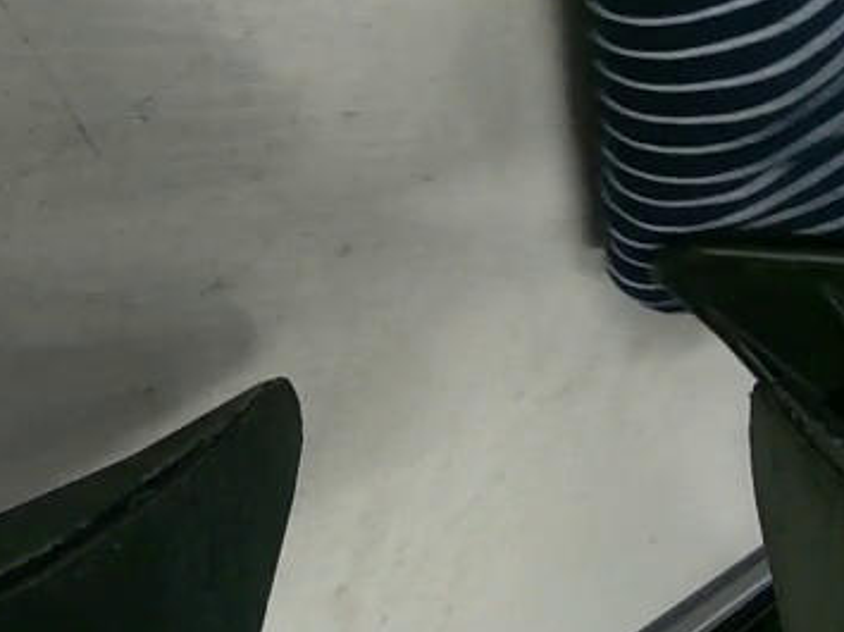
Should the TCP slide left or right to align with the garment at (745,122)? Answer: right
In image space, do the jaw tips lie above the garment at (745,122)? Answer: no
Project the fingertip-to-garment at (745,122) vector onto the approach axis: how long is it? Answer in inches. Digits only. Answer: 2.1
